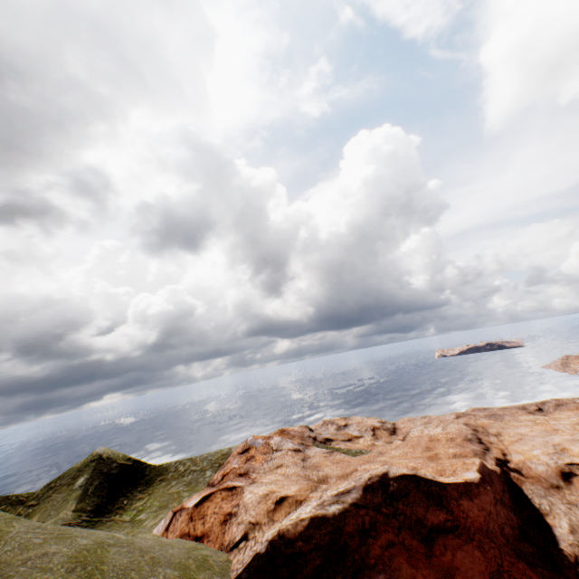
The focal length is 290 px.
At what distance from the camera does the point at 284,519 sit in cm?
1465

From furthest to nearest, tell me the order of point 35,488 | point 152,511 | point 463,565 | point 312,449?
1. point 35,488
2. point 312,449
3. point 152,511
4. point 463,565

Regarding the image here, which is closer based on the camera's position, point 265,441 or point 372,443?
point 265,441

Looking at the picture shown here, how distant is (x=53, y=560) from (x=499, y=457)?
3612 centimetres

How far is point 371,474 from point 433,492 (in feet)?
12.4

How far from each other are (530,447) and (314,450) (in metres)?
23.7

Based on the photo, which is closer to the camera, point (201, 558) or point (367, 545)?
point (201, 558)

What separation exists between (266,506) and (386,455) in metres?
20.6

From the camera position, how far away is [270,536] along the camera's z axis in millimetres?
13492

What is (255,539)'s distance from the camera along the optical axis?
1381 cm

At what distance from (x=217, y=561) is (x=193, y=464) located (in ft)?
58.2

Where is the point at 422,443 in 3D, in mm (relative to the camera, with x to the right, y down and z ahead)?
(14793, 17100, 32094)

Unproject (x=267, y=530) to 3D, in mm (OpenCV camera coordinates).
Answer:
(-1087, 11829, 14203)

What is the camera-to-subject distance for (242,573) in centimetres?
1235

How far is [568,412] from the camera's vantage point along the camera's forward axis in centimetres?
4534

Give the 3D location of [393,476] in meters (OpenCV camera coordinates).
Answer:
(6.05, 10.82, 16.77)

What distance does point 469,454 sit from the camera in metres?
27.2

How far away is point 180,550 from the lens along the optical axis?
1342 cm

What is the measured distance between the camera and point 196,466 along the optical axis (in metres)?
28.6

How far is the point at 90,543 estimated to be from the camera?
11.1 meters

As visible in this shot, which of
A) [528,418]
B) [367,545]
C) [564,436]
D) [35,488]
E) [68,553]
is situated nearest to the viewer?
[68,553]

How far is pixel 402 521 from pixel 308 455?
10.7 meters
